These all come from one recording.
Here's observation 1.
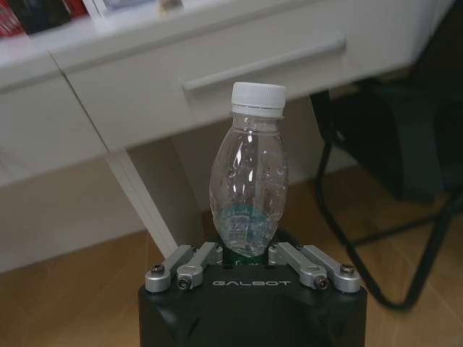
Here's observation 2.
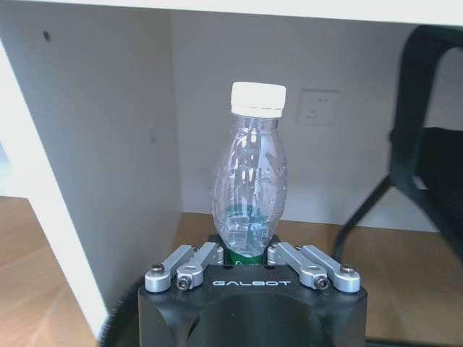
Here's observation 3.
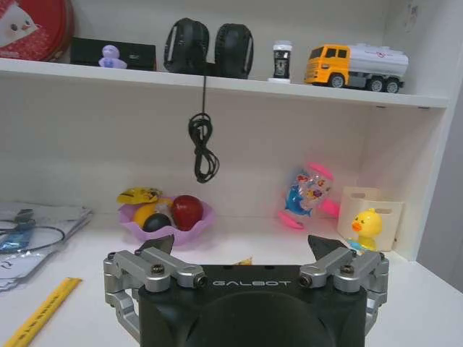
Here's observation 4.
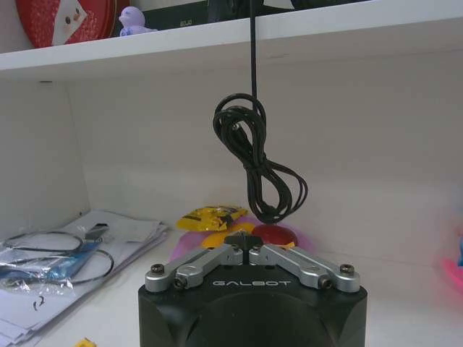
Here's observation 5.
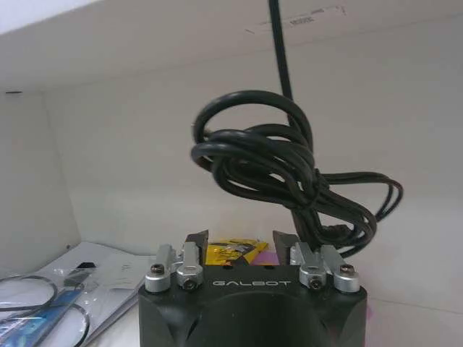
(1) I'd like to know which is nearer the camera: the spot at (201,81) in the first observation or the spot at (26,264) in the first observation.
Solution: the spot at (201,81) in the first observation
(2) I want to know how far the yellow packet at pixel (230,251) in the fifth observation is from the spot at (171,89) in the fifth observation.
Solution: 237 millimetres
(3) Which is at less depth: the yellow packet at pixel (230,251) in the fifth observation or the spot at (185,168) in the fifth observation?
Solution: the yellow packet at pixel (230,251) in the fifth observation
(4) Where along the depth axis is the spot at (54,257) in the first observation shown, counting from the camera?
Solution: 1180 millimetres
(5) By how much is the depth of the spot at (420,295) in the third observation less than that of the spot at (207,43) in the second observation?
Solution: 137 millimetres
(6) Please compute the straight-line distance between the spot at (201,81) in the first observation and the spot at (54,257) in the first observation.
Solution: 1160 millimetres
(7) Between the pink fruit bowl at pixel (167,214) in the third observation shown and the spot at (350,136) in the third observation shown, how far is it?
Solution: 526 millimetres
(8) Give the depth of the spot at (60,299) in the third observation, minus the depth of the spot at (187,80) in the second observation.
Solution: -259 millimetres
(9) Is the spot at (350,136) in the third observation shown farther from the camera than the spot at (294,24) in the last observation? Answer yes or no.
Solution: yes
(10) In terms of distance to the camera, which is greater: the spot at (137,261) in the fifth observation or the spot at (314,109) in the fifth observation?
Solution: the spot at (137,261) in the fifth observation
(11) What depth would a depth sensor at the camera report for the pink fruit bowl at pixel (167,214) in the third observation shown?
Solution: 651 millimetres
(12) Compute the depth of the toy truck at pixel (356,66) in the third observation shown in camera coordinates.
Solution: 562 millimetres
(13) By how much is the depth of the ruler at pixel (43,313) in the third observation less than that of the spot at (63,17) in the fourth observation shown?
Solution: 98 millimetres
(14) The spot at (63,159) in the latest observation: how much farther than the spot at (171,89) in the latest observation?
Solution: 141 millimetres
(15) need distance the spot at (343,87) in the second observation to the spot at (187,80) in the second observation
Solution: 363 millimetres
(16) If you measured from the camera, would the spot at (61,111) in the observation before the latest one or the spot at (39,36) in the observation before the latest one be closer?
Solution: the spot at (39,36) in the observation before the latest one
